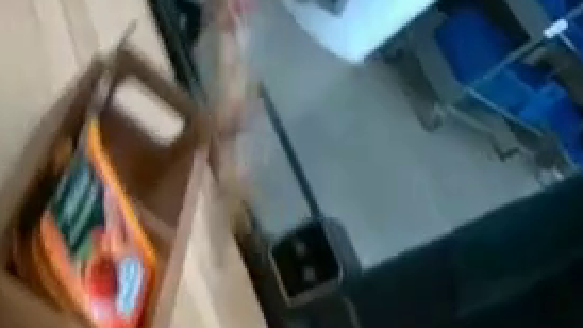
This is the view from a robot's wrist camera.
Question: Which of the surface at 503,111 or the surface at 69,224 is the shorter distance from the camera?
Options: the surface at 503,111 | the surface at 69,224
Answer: the surface at 69,224

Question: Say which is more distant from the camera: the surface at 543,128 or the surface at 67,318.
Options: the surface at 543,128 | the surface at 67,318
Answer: the surface at 543,128

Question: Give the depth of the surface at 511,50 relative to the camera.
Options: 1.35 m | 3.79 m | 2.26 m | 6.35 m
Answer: 3.79 m

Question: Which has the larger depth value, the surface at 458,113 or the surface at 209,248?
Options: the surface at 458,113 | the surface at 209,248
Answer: the surface at 458,113

